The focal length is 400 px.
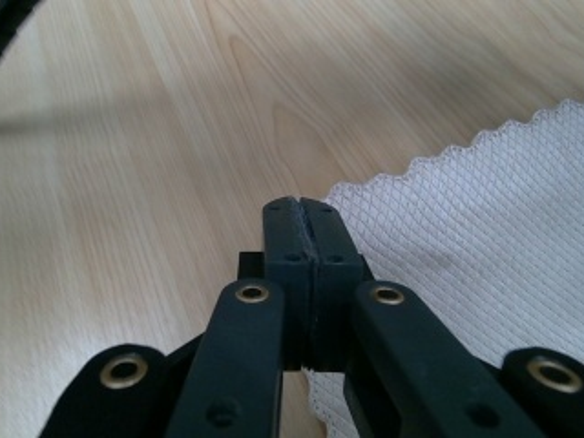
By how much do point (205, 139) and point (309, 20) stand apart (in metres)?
0.11

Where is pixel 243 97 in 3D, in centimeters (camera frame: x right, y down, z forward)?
(-2.4, -6.0, 19.6)

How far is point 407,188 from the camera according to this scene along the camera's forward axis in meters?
0.17

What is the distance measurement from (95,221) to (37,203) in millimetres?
27

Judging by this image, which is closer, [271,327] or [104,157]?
[271,327]

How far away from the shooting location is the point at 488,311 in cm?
14.0

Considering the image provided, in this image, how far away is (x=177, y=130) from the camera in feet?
0.59

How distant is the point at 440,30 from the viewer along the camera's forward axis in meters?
0.24

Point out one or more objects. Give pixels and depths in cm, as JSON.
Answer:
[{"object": "zigzag-edged cloth", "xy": [517, 210], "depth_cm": 17.1}]

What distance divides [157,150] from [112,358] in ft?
0.43

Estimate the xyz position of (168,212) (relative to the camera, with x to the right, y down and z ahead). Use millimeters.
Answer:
(-50, -3, 157)

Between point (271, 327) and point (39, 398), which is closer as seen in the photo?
point (271, 327)

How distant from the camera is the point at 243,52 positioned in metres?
0.21

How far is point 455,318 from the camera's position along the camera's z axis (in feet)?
0.45

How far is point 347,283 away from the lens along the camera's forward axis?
80 millimetres

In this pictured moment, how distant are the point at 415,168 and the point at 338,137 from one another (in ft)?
0.12

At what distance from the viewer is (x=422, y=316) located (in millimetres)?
68

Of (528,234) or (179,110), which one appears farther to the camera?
(179,110)
